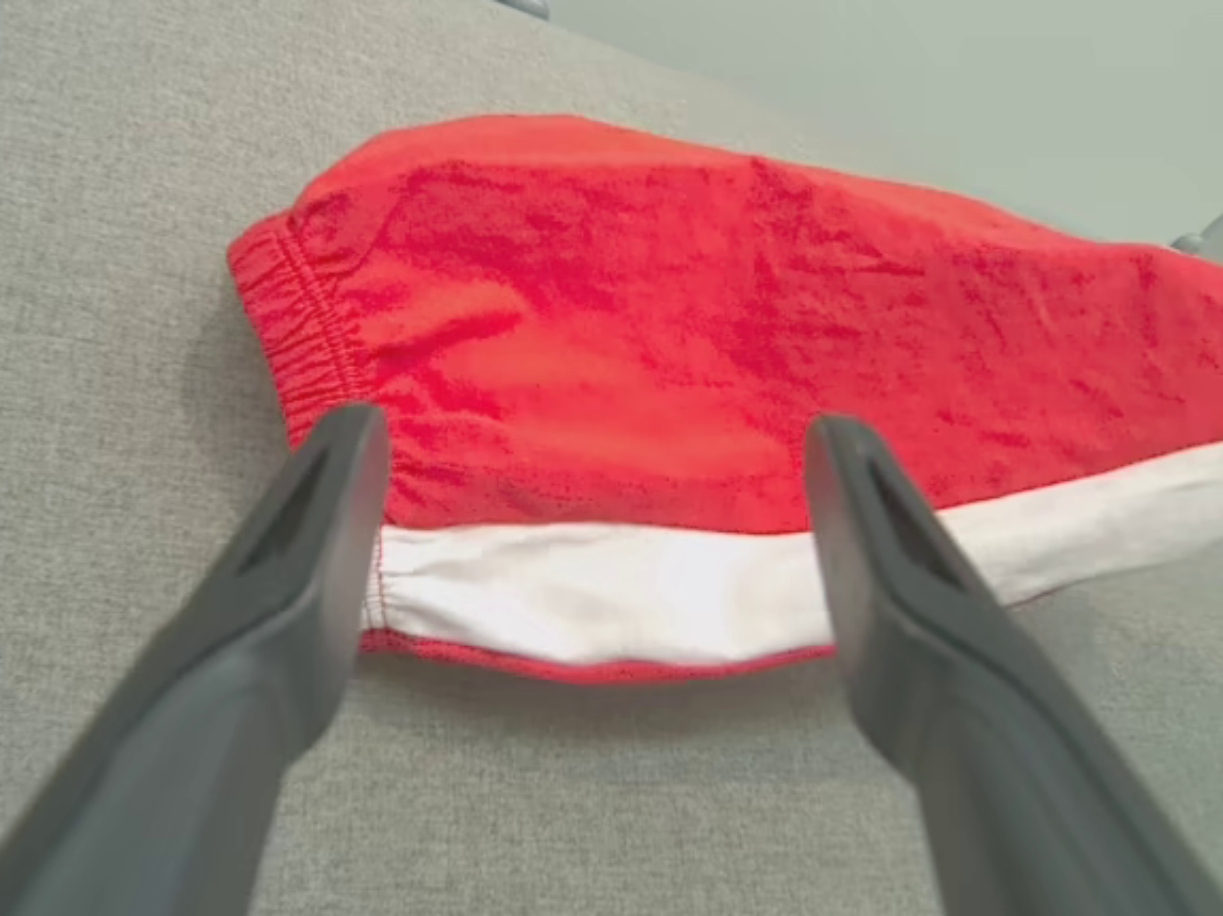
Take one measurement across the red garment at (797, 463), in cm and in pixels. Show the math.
Real span ≈ 12.9 cm
Edge pixels: (762, 662), (848, 178)
Apparent span = √((848 - 762)² + (662 - 178)²) = 492 px
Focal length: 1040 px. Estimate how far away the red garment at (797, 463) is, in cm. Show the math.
Distance from the camera = focal length · real span / apparent span = 1040 · 12.9 / 492 = 27.3 cm
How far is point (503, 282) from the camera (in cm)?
27.5
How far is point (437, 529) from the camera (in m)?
0.256
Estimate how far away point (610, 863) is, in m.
0.239
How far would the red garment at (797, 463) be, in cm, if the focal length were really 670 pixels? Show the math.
Distance from the camera = focal length · real span / apparent span = 670 · 12.9 / 492 = 17.6 cm
